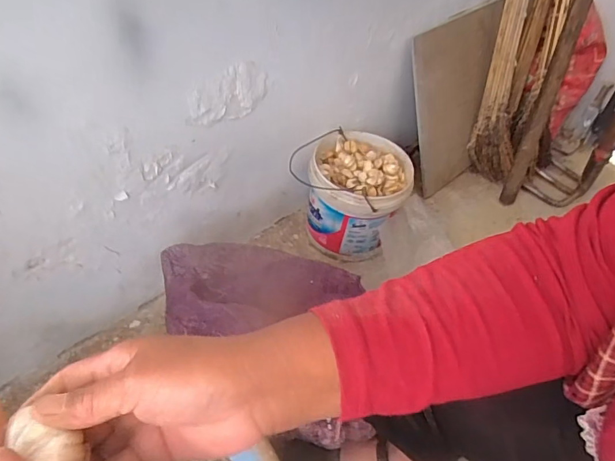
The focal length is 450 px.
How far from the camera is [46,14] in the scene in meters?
0.47

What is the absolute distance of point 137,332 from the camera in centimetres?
85.6

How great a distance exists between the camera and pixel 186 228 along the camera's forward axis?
834mm

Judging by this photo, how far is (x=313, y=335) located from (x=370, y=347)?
0.03 metres

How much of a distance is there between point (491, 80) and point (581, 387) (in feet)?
3.30

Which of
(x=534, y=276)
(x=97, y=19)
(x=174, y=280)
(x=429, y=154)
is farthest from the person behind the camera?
(x=429, y=154)

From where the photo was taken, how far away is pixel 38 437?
0.764ft

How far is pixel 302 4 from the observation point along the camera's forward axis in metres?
0.69

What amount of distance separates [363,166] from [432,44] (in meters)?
0.33

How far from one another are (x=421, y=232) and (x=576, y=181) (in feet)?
1.71

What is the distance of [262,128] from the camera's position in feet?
2.73

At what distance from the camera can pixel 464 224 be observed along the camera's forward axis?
1080 millimetres

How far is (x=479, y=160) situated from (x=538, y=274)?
95.7cm

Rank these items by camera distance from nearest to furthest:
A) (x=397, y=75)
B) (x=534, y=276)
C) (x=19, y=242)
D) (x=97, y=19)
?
(x=534, y=276) < (x=97, y=19) < (x=19, y=242) < (x=397, y=75)

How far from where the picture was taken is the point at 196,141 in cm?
73.1

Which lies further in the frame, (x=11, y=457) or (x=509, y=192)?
(x=509, y=192)

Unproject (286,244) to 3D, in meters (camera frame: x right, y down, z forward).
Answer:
(-0.047, 0.031, 0.996)

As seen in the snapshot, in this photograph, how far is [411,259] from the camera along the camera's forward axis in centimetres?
96.1

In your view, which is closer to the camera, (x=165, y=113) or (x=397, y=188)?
(x=165, y=113)

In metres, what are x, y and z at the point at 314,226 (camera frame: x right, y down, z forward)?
(0.016, -0.008, 0.969)

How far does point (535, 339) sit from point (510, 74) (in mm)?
1010

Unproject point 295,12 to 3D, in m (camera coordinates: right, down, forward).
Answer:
(-0.018, -0.338, 0.705)

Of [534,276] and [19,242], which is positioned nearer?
[534,276]
